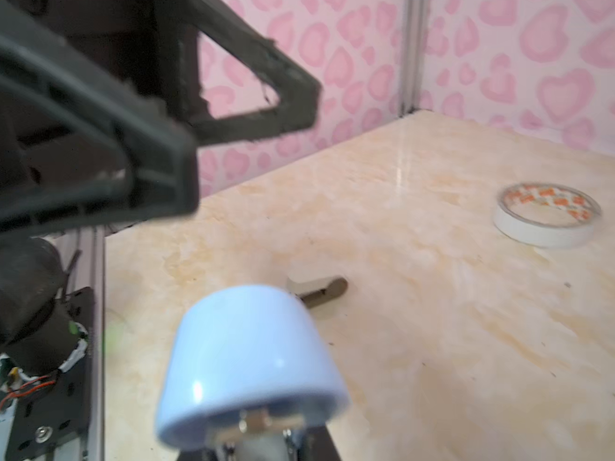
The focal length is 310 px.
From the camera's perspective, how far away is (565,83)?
0.559m

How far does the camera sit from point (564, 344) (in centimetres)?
29.9

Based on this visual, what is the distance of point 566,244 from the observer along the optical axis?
1.254ft

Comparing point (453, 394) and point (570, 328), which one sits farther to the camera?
point (570, 328)

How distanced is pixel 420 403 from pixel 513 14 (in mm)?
609

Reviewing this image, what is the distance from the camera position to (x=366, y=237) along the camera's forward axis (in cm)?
43.1

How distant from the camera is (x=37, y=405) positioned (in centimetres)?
26.2

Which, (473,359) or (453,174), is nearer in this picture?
(473,359)

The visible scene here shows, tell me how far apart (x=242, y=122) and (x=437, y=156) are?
0.521 m

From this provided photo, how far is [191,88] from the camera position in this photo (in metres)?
0.127

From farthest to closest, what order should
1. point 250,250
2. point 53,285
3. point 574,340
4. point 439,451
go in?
1. point 250,250
2. point 574,340
3. point 53,285
4. point 439,451

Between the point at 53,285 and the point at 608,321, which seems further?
the point at 608,321

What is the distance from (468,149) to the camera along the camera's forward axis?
1.911ft

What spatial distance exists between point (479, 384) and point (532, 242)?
187 mm

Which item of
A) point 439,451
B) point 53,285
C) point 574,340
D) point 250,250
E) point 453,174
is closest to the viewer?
point 439,451

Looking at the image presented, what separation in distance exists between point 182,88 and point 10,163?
6.9cm

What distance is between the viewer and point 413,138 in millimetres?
641

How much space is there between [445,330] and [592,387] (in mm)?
98

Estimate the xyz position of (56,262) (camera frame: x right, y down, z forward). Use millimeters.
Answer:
(-244, 29, 267)

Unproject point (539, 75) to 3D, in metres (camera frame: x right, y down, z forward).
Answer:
(0.365, -0.235, 0.583)

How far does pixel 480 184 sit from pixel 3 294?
574 millimetres

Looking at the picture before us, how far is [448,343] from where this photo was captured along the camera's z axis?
1.001ft

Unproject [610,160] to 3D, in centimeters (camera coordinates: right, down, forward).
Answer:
(40.5, -8.9, 50.7)
